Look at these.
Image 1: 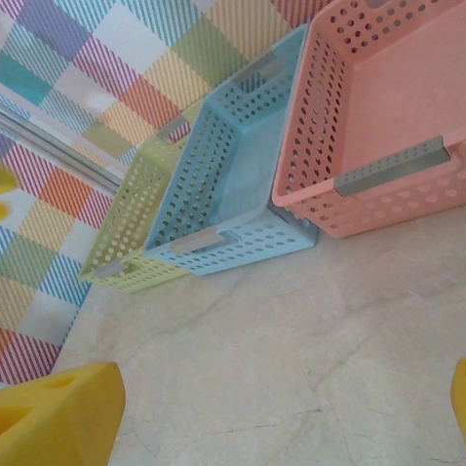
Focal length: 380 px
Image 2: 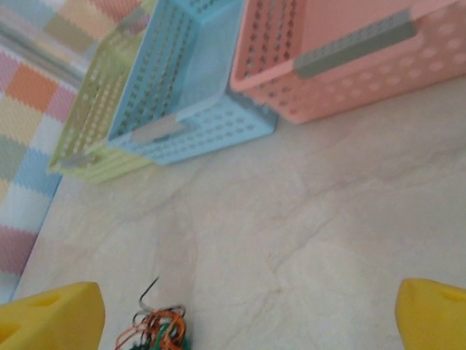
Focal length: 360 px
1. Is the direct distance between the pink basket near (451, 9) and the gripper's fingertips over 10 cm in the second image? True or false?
True
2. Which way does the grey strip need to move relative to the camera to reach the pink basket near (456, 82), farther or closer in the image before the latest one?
Farther
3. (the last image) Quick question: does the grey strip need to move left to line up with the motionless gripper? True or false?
True
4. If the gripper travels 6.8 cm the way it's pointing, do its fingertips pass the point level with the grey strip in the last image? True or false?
False
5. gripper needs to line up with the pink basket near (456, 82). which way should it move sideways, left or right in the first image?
Right
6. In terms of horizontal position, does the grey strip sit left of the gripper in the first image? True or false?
False
